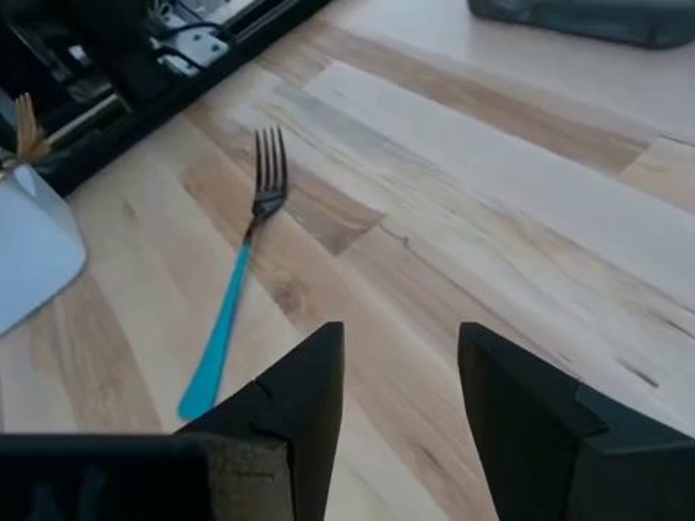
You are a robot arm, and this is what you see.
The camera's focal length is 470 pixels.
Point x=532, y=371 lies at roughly 8 cm from the camera.
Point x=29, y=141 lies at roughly 31 cm from the camera.
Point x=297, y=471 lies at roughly 7 cm from the camera.
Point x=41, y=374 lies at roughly 31 cm from the camera.
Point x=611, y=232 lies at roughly 22 cm from the camera.
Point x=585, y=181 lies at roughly 25 cm from the camera.
